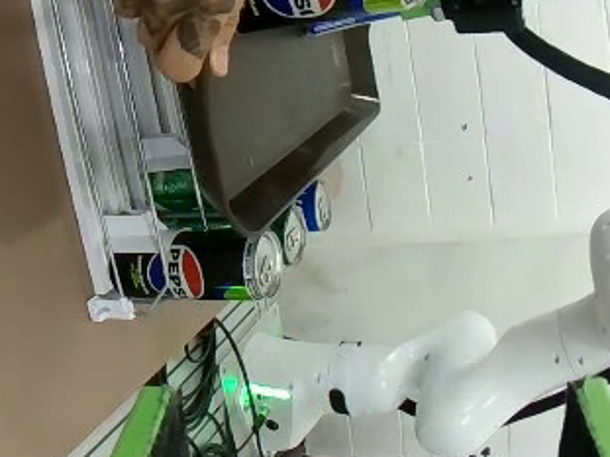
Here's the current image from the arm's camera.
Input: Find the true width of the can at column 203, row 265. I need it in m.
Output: 0.052 m
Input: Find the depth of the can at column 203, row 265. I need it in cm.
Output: 53.3 cm
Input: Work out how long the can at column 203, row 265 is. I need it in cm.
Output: 13.6 cm
